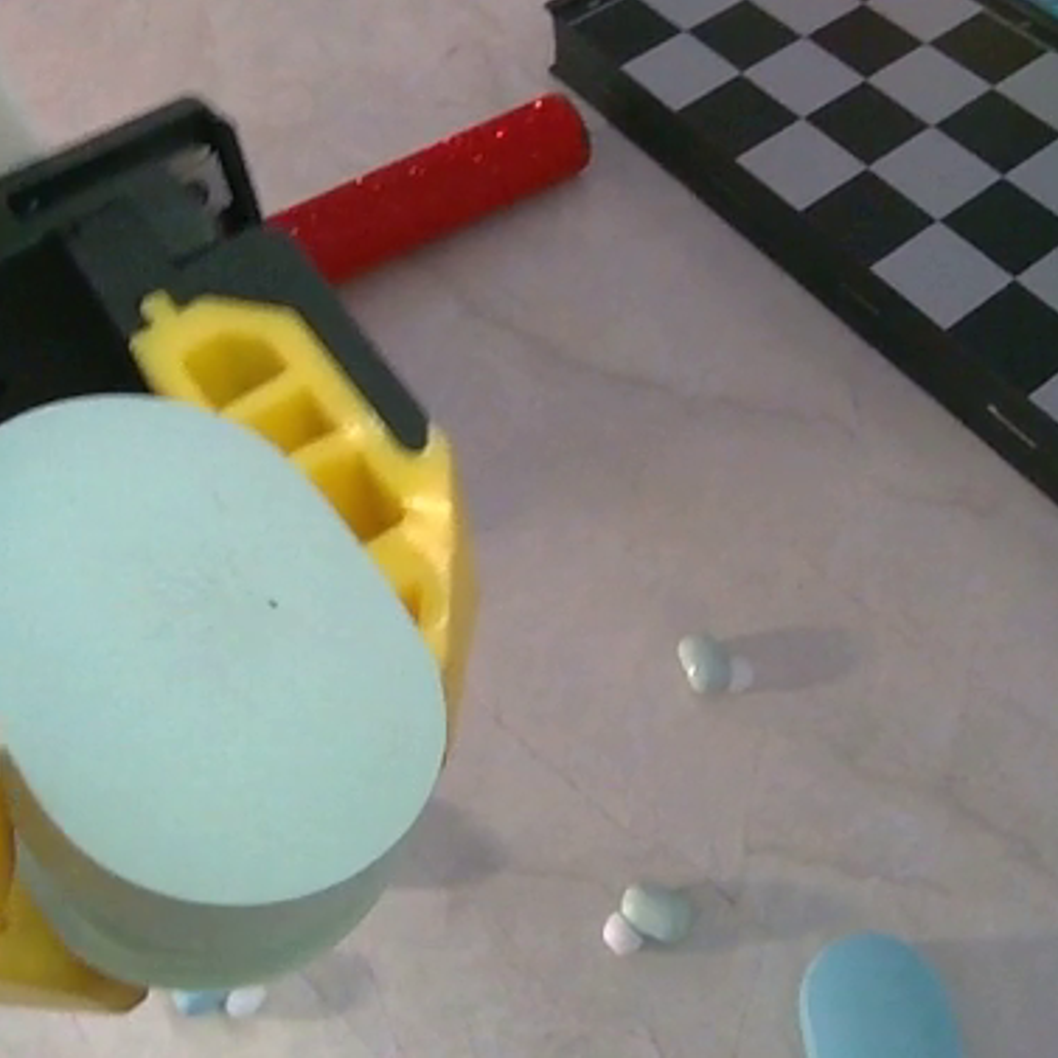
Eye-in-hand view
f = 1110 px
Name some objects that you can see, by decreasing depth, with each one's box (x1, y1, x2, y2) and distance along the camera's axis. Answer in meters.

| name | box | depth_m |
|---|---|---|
| red cylinder | [269, 93, 589, 283] | 0.492 |
| light blue oval lid | [800, 935, 963, 1058] | 0.313 |

